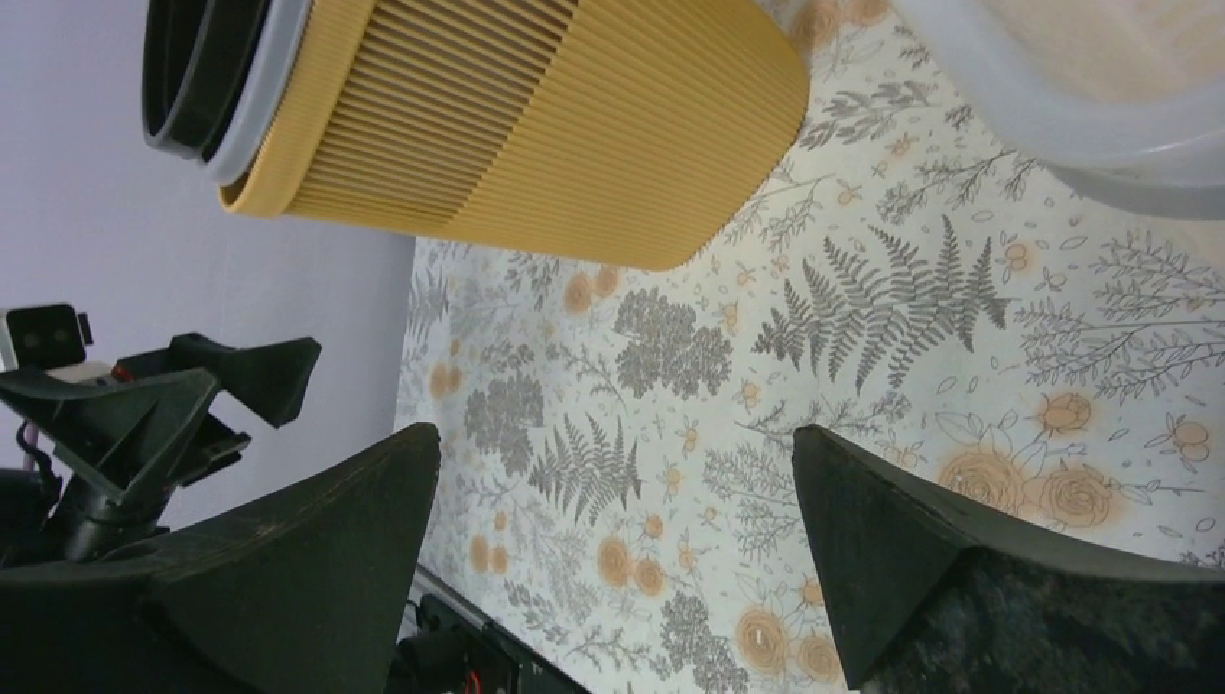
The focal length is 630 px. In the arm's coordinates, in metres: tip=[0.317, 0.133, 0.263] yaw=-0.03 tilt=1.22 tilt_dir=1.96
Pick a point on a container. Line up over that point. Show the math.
Container: pixel (1019, 49)
Going straight down, the gripper lands at: (989, 439)
Gap right in the picture ≈ 0.077 m
Gap up in the picture ≈ 0.088 m
Picture right, in the arm's axes = (cos(yaw), sin(yaw)) = (cos(-0.03), sin(-0.03)) = (1.000, -0.030)
Picture up, in the arm's axes = (-sin(yaw), cos(yaw)) = (0.030, 1.000)
Move = gap right × picture right + gap up × picture up = 0.077 × (1.000, -0.030) + 0.088 × (0.030, 1.000) = (0.080, 0.086) m
Target = tip + move = (0.317, 0.133) + (0.080, 0.086) = (0.397, 0.219) m
Length of the move = √(0.080² + 0.086²) = 0.117 m
Lined up already (within 0.02 m)? 0.117 ≥ 0.02, so no
